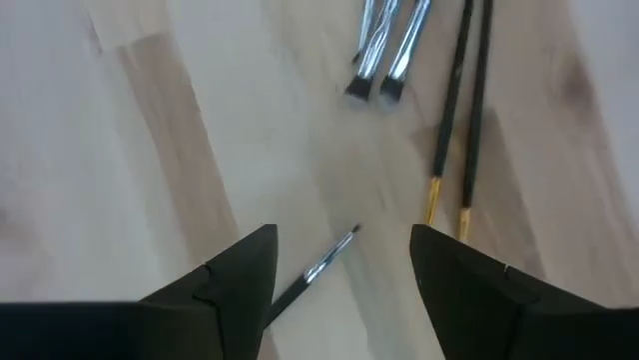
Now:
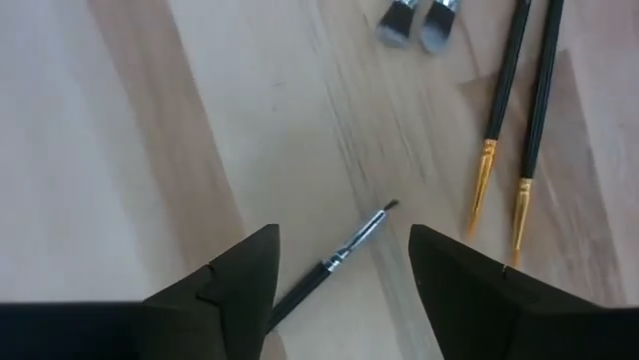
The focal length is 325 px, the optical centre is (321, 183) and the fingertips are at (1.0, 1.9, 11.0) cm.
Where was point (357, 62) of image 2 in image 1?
[331, 118]
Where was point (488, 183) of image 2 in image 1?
[436, 211]
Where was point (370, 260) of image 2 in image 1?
[343, 273]
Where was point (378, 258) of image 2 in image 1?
[349, 272]
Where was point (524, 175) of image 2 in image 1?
[465, 206]
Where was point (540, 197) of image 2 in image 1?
[480, 224]
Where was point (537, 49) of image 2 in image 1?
[470, 107]
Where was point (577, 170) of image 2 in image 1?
[508, 202]
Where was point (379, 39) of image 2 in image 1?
[346, 102]
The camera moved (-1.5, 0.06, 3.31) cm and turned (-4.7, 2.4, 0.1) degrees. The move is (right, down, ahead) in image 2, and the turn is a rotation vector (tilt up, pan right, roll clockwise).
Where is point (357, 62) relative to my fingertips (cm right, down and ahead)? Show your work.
In image 1: (331, 118)
Lens distortion: small
Without the rotation = (331, 118) rotated by (4.7, -2.4, -0.1) degrees = (317, 90)
Disparity in x = 317 − 357 = -40 px
Pixels from centre = 317 − 321 = -4 px
Depth = (focal length × move right − pixels from centre × move ahead) / disparity = (325 × (-1.5) − (-4) × 3.31) / (-40) = (-487.5 − (-13.24)) / (-40) = -474.26 / (-40) = 11.9 cm
Right of the camera = (x − centre x) × depth / focal length = (357 − 321) × 11.9 / 325 = 1.3 cm
Down from the camera = (y − centre y) × depth / focal length = (62 − 183) × 11.9 / 325 = -4.4 cm
From the fingertips = (right, down, depth) − fingertips = (1.3, -4.4, 11.9) − (1.0, 1.9, 11.0) = (0.3, -6.3, 0.9) cm
Between the fingers? no
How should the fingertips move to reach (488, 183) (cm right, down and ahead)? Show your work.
In image 1: (436, 211)
Lens distortion: small
Without the rotation = (436, 211) rotated by (4.7, -2.4, -0.1) degrees = (421, 184)
Disparity in x = 421 − 488 = -67 px
Pixels from centre = 421 − 321 = 100 px
Depth = (focal length × move right − pixels from centre × move ahead) / disparity = (325 × (-1.5) − 100 × 3.31) / (-67) = (-487.5 − 331) / (-67) = -818.5 / (-67) = 12.2 cm
Right of the camera = (x − centre x) × depth / focal length = (488 − 321) × 12.2 / 325 = 6.3 cm
Down from the camera = (y − centre y) × depth / focal length = (183 − 183) × 12.2 / 325 = 0.0 cm
From the fingertips = (right, down, depth) − fingertips = (6.3, 0.0, 12.2) − (1.0, 1.9, 11.0) = (5.3, -1.9, 1.2) cm
Between the fingers? no
